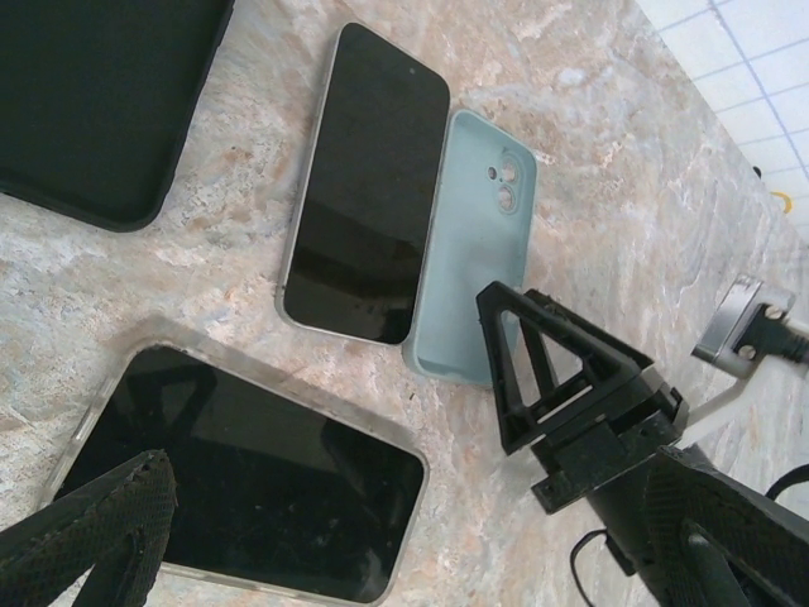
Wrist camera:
Distance from the claw tips to the dark phone at pixel (358,253) is estimated at 6 inches.
Aligning the TCP with the grey-green phone case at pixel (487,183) requires a shift to the right.
The grey-green phone case lies ahead of the gripper tips, along the gripper axis, by 9 inches.
